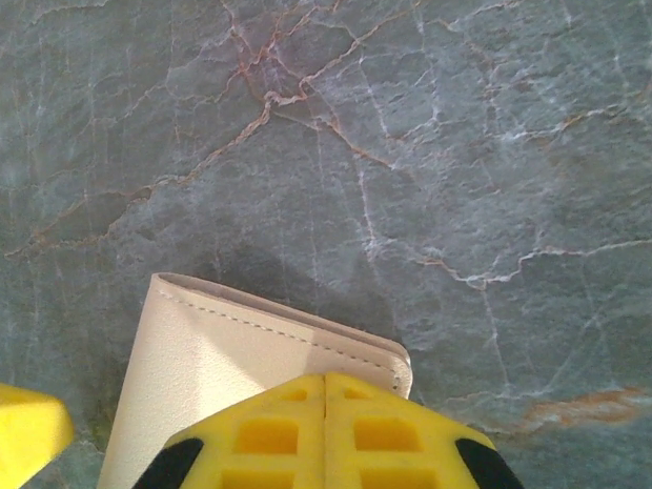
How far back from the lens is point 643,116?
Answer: 7.7 cm
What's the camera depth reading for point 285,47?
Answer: 11.7 cm
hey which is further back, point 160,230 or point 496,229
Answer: point 160,230
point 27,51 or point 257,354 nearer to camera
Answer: point 257,354
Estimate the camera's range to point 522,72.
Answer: 8.8 cm
